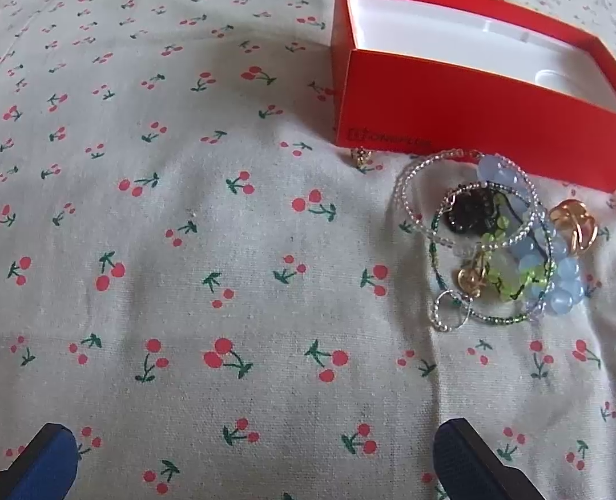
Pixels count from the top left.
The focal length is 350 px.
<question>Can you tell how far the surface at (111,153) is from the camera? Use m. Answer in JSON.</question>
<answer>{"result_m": 0.192}</answer>
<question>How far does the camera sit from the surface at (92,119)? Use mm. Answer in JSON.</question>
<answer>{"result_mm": 204}</answer>
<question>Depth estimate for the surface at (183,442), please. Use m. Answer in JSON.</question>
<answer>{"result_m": 0.129}</answer>
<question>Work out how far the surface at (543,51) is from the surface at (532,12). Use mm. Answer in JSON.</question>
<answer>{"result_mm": 26}</answer>
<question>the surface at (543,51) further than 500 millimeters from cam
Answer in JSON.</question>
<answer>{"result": false}</answer>
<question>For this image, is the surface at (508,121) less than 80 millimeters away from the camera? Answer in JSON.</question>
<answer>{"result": false}</answer>
